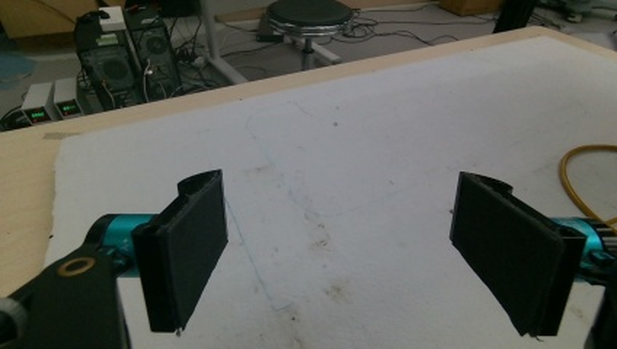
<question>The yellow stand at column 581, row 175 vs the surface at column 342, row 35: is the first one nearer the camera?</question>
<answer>Yes.</answer>
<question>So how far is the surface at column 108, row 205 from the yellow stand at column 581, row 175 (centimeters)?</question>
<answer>Roughly 43.9 cm.</answer>
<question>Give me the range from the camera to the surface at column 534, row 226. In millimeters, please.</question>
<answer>Roughly 68 mm.</answer>
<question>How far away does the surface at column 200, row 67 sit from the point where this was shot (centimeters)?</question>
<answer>Roughly 178.1 cm.</answer>
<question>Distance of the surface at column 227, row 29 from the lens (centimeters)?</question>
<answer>Roughly 228.7 cm.</answer>
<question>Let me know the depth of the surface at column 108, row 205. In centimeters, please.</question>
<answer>Roughly 26.3 cm.</answer>
